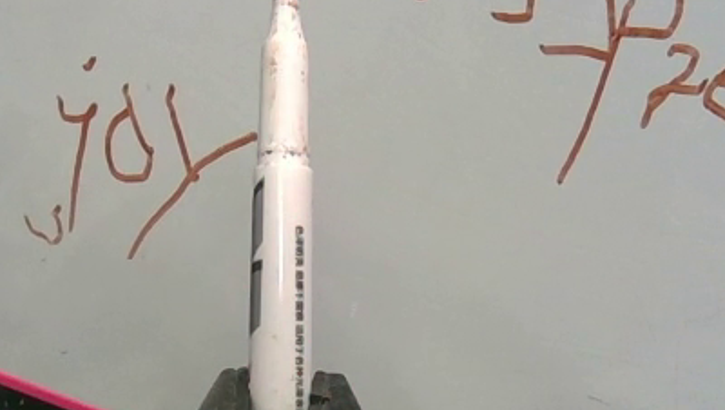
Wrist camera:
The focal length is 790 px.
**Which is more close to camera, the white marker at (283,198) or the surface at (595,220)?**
The white marker at (283,198)

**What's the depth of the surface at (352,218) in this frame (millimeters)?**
About 277 mm

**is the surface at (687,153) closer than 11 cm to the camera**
No

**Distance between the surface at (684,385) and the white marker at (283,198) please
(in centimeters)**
About 20 cm

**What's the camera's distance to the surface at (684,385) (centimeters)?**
About 27 cm

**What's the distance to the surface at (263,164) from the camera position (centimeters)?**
About 13 cm

